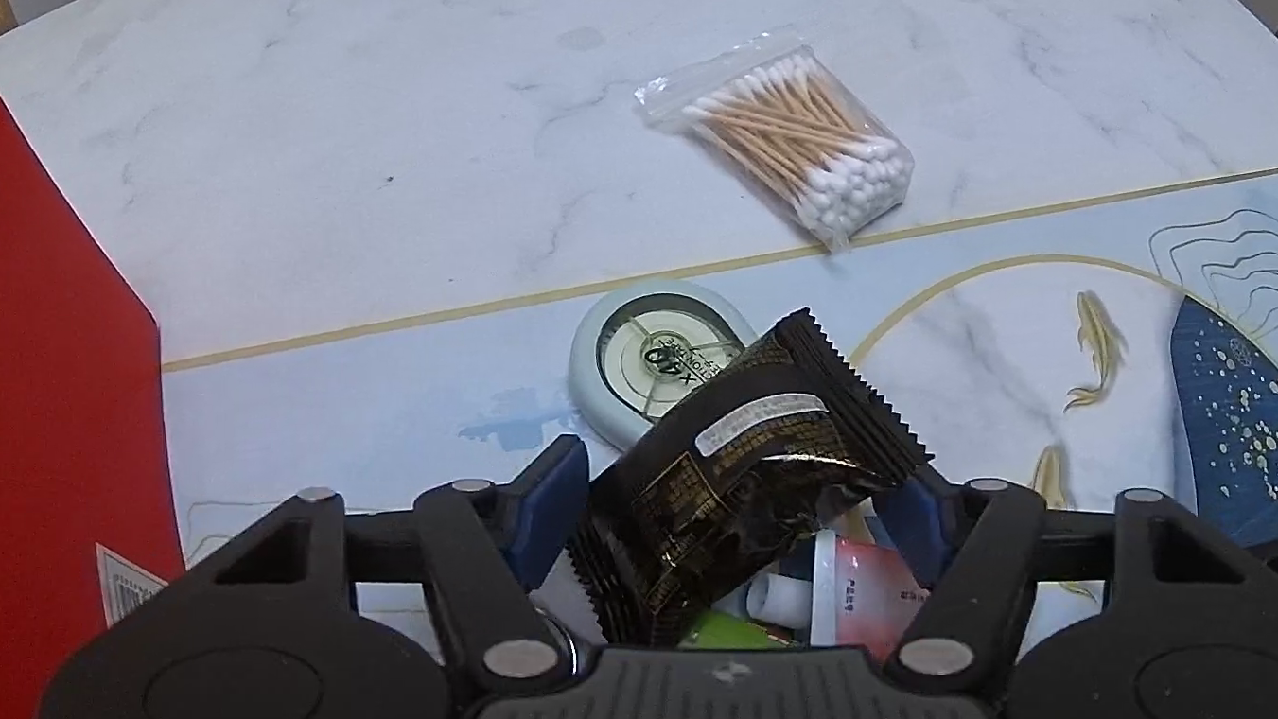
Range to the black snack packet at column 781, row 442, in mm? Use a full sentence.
In camera coordinates, the black snack packet at column 781, row 442 has a depth of 135 millimeters.
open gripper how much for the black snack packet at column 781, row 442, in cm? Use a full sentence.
The true width of the black snack packet at column 781, row 442 is 3.7 centimeters.
